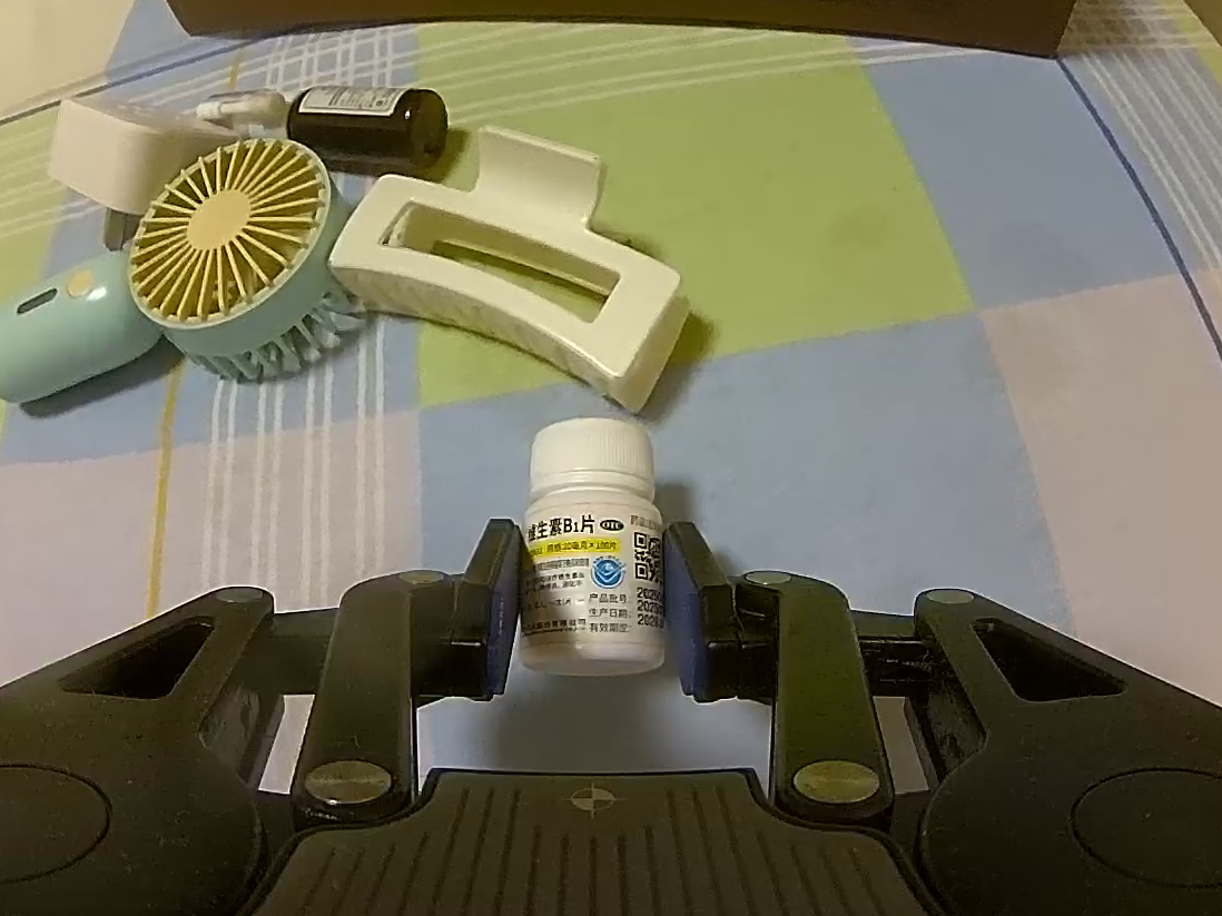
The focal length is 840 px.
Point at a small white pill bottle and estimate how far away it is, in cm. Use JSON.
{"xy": [590, 584], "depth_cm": 12.9}
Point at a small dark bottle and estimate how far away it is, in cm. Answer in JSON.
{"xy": [361, 127], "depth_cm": 23.4}
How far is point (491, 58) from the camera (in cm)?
27.5
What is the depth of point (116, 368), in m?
0.23
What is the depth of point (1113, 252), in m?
0.21
